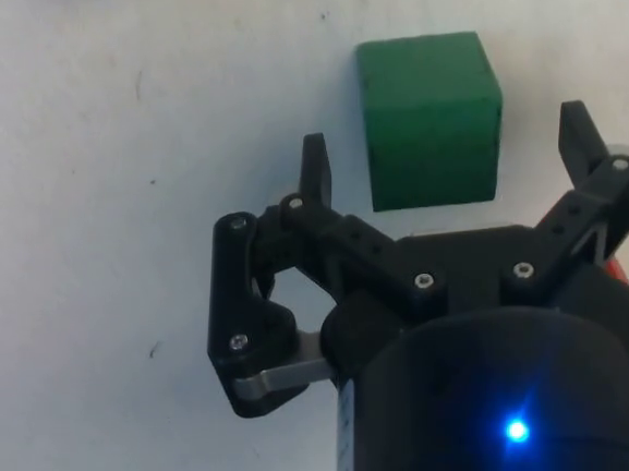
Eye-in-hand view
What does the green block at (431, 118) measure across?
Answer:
4.8 centimeters
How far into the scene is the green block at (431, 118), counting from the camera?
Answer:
23.2 centimeters
